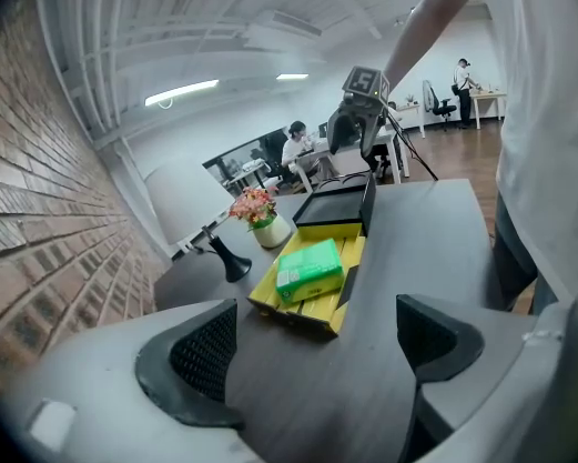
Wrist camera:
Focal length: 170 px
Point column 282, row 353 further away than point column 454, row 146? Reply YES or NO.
NO

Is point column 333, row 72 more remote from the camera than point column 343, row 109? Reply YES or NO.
YES

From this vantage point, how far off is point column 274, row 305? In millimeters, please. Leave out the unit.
364

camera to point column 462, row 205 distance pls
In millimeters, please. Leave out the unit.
288

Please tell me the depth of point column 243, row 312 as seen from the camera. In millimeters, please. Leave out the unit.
395

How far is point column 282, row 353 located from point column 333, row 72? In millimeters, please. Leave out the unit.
5295

